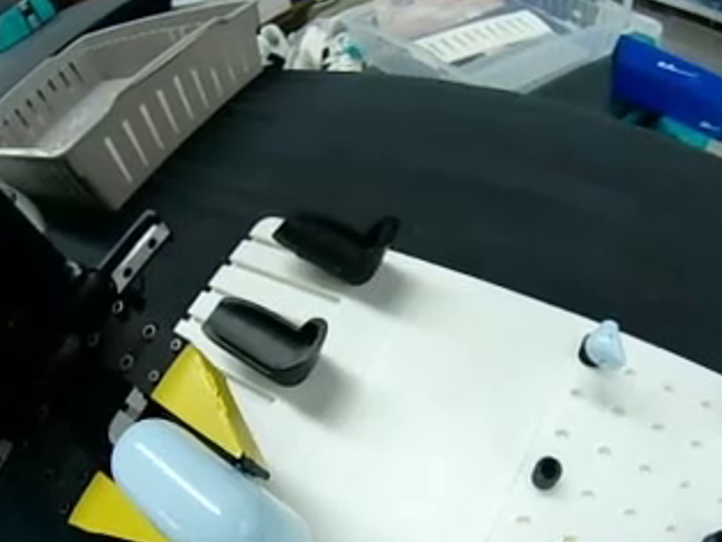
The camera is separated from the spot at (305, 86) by 0.420m.
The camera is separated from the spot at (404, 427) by 0.193m.
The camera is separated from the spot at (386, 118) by 0.358m.
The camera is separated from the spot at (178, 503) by 0.092m.
